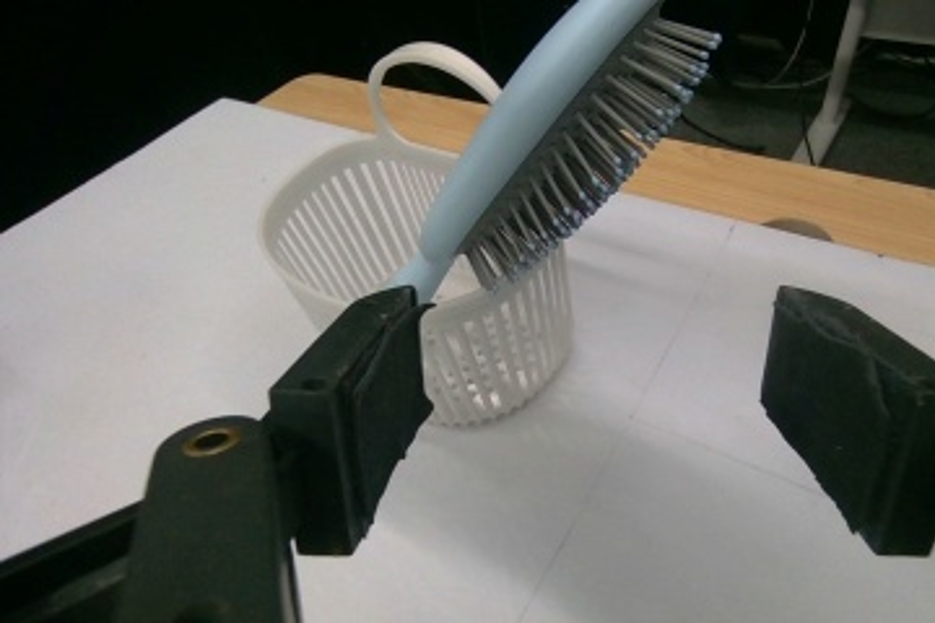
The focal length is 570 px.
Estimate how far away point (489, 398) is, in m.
0.252
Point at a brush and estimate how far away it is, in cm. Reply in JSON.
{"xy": [590, 102], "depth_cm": 14.3}
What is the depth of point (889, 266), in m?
0.303
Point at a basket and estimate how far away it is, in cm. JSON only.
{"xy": [341, 219], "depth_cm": 29.1}
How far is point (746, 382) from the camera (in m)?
0.266
